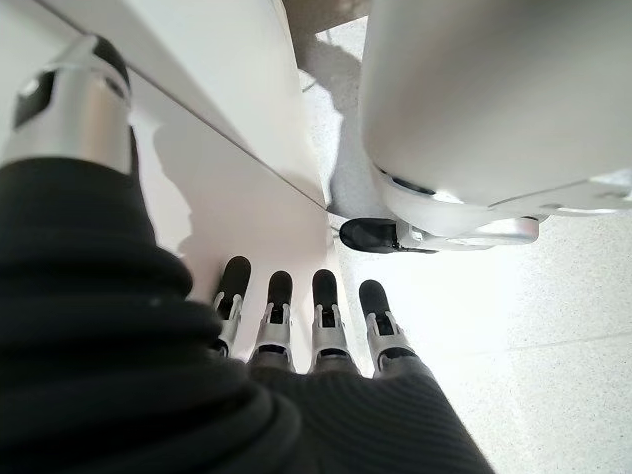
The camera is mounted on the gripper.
Estimate the camera's range to point [604, 439].
A. 55.7 cm B. 27.0 cm C. 80.0 cm D. 38.8 cm
Answer: A. 55.7 cm
What depth does the camera see point [547, 294] at?
A. 122.9 cm B. 57.4 cm
Answer: B. 57.4 cm
Measure the straight-line distance from point [498, 284] to point [547, 294].
A. 4.0 cm B. 7.2 cm C. 2.3 cm D. 1.3 cm
Answer: B. 7.2 cm
Point [341, 59] — depth?
A. 65.8 cm B. 32.0 cm
Answer: A. 65.8 cm
What's the straight distance from point [557, 285] over to point [341, 59]?
A. 123.8 cm B. 57.7 cm
Answer: B. 57.7 cm
Depth of point [411, 256] from the viewer?
A. 61.3 cm B. 40.0 cm
Answer: A. 61.3 cm
Tell me the distance from the viewpoint to point [498, 284].
A. 126.4 cm B. 271.9 cm C. 27.3 cm D. 58.7 cm
Answer: D. 58.7 cm
Give me the depth of point [577, 423].
A. 153.6 cm B. 93.2 cm C. 56.5 cm D. 34.3 cm
Answer: C. 56.5 cm
